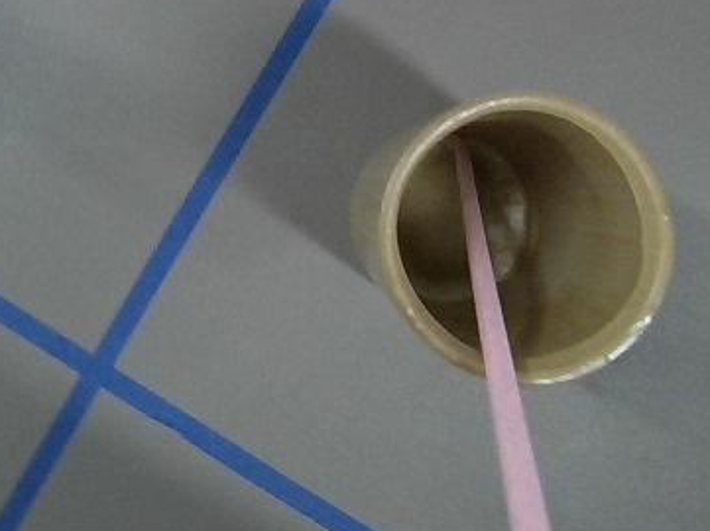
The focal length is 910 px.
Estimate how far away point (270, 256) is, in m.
0.387
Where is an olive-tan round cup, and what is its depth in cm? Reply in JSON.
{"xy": [575, 209], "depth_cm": 31.5}
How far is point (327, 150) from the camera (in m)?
0.387
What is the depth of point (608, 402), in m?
0.380
